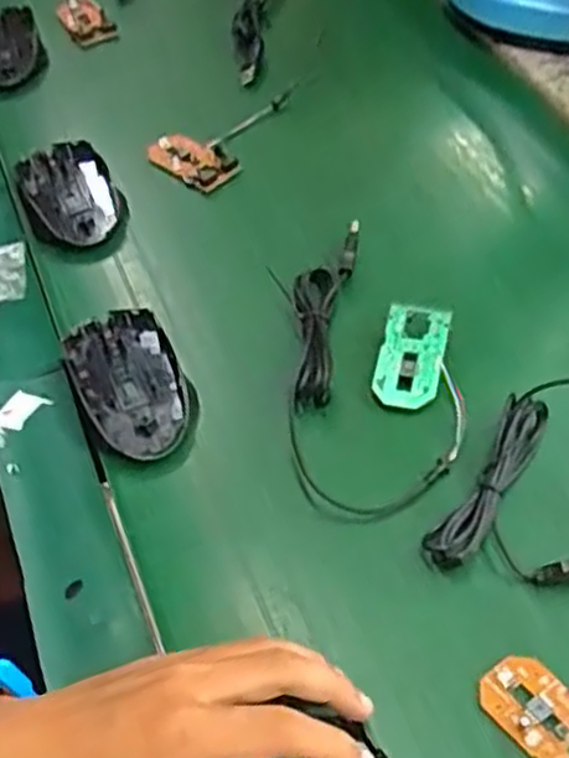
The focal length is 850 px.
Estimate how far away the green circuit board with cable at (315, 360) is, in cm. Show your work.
Opposite edges: (355, 220), (353, 523)
Actual span ≈ 17.4 cm
Apparent span = √((355 − 353)² + (523 − 220)²) = 303 px
Depth = focal length × actual span ÷ apparent span = 850 × 17.4 ÷ 303 = 48.8 cm
